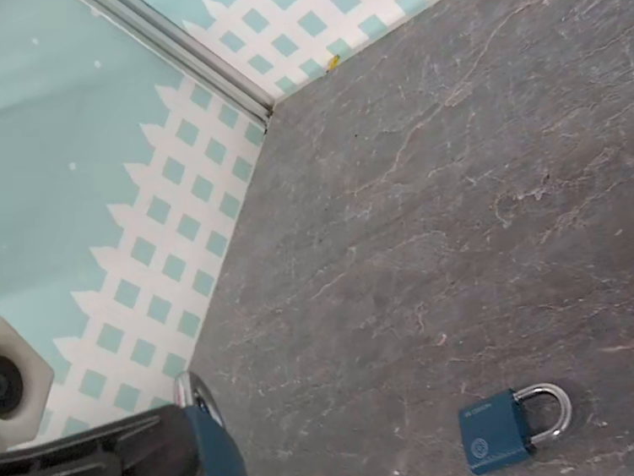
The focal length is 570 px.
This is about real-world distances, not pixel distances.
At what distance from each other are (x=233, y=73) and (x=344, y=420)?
572 mm

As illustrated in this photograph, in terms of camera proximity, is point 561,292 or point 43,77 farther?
point 43,77

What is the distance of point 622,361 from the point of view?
0.310 metres

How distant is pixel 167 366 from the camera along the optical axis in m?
0.760

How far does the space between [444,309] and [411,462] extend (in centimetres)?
10.3

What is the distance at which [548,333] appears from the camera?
347 millimetres

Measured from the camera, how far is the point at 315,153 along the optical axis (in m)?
0.671

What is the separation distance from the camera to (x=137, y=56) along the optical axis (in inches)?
31.39

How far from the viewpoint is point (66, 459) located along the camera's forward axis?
0.324 ft

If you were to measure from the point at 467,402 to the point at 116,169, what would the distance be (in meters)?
0.566

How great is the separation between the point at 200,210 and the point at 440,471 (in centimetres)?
55.8

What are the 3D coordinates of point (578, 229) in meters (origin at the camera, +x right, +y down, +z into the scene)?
(0.153, -0.002, 0.365)

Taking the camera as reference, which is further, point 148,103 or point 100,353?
point 148,103

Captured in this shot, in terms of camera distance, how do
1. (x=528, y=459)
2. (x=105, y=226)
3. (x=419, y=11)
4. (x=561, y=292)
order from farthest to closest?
(x=105, y=226), (x=419, y=11), (x=561, y=292), (x=528, y=459)

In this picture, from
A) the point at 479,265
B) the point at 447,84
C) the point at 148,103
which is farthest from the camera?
the point at 148,103

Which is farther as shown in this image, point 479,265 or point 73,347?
point 73,347

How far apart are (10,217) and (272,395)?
39.5cm

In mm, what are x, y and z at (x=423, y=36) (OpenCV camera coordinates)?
(99, -181, 598)

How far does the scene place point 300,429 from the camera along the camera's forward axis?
47.5 cm

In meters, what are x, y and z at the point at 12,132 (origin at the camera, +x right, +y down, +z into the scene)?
(-0.381, -0.123, 0.678)

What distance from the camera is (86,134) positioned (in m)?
0.736

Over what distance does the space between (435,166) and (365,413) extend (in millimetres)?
198

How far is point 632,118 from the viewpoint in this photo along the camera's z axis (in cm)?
37.3
